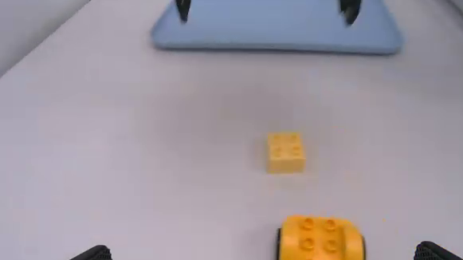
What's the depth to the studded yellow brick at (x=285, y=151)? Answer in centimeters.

28.6 cm.

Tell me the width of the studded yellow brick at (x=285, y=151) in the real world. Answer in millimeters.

33 mm.

